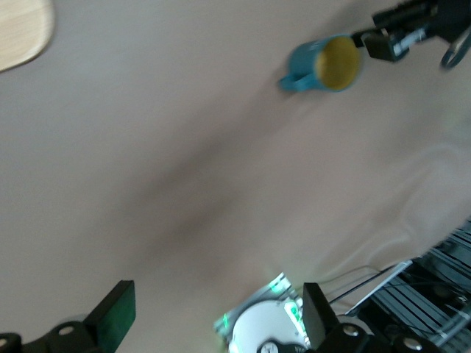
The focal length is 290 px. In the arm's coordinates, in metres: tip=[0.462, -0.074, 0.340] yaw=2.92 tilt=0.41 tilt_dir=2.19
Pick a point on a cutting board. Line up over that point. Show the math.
Cutting board: pixel (26, 20)
Where the gripper would land: (166, 148)
Gap right in the image ≈ -0.157 m
Gap up in the image ≈ 0.184 m
Image right, in the arm's axes = (cos(yaw), sin(yaw)) = (cos(2.92), sin(2.92)) = (-0.976, 0.220)
Image up, in the arm's axes = (-sin(yaw), cos(yaw)) = (-0.220, -0.976)
Move = gap right × image right + gap up × image up = -0.157 × (-0.976, 0.220) + 0.184 × (-0.220, -0.976) = (0.113, -0.214) m
New position = tip + move = (0.462, -0.074) + (0.113, -0.214) = (0.575, -0.288) m
Distance to move = √(0.113² + (-0.214)²) = 0.242 m
Lined up before moving (within 0.02 m)? 0.242 ≥ 0.02, so no
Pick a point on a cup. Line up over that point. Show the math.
Cup: pixel (326, 64)
Where the gripper would land: (166, 148)
Gap right in the image ≈ 0.265 m
Gap up in the image ≈ 0.128 m
Image right, in the arm's axes = (cos(yaw), sin(yaw)) = (cos(2.92), sin(2.92)) = (-0.976, 0.220)
Image up, in the arm's axes = (-sin(yaw), cos(yaw)) = (-0.220, -0.976)
Move = gap right × image right + gap up × image up = 0.265 × (-0.976, 0.220) + 0.128 × (-0.220, -0.976) = (-0.287, -0.067) m
New position = tip + move = (0.462, -0.074) + (-0.287, -0.067) = (0.175, -0.141) m
Distance to move = √((-0.287)² + (-0.067)²) = 0.295 m
Lined up before moving (within 0.02 m)? 0.295 ≥ 0.02, so no
